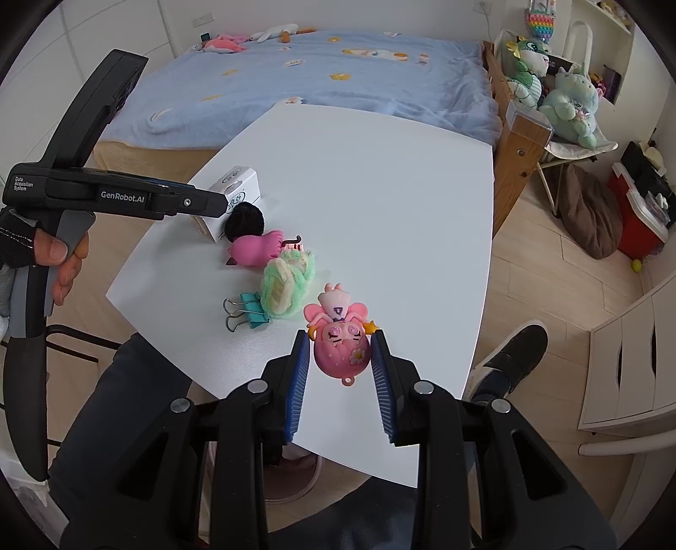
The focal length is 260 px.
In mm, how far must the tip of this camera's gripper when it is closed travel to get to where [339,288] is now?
31

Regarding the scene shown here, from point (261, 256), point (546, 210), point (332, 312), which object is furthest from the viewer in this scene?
point (546, 210)

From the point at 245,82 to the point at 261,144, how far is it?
0.62 metres

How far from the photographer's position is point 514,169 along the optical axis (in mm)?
303

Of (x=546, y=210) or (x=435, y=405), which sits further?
(x=546, y=210)

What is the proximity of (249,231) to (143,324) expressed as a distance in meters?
0.14

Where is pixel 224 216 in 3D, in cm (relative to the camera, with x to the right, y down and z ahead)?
(-9.8, -5.0, 20.7)

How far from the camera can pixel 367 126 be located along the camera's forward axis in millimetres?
303

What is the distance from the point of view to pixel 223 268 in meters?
0.21

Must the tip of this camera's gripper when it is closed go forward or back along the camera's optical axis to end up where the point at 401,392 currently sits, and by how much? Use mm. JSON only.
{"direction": "back", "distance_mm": 51}

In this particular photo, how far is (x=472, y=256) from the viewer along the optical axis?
0.656 ft

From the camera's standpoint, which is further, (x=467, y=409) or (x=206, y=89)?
(x=206, y=89)

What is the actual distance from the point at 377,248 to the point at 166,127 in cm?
75.8

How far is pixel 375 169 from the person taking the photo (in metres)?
0.26

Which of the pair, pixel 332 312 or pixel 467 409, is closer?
pixel 467 409

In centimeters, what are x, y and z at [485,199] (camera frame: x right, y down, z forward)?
(15.3, -7.7, 23.2)

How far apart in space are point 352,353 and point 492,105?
55.0 cm

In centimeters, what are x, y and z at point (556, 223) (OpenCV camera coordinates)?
(94.0, -21.8, 80.8)

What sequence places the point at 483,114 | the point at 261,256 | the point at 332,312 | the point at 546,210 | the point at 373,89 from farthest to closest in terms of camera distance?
the point at 546,210
the point at 373,89
the point at 483,114
the point at 261,256
the point at 332,312

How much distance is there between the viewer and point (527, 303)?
66.2 cm

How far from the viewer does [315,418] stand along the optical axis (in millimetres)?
150

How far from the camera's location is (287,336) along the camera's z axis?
0.585ft

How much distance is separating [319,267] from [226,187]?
0.11 m

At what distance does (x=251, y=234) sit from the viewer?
8.20 inches

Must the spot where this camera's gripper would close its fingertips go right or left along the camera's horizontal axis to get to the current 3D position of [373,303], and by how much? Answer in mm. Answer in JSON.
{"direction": "right", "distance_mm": 25}

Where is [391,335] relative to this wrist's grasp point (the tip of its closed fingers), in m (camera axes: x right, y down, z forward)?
(0.036, 0.006, 0.045)

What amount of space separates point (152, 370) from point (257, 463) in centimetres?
42.6
